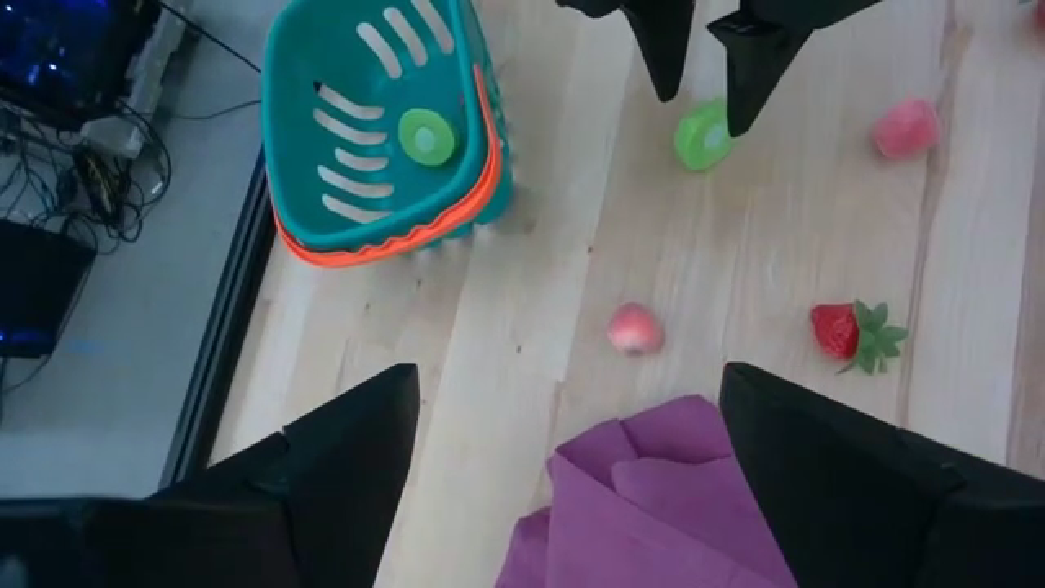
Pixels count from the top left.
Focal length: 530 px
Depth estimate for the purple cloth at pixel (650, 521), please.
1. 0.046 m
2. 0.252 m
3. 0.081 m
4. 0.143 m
2
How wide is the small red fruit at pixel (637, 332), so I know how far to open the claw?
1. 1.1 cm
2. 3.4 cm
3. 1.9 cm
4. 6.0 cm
2
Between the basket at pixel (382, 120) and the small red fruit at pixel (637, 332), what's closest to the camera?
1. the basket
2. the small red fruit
2
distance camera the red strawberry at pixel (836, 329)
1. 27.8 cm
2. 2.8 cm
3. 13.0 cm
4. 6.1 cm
1
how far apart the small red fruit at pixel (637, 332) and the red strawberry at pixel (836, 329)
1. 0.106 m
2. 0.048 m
1
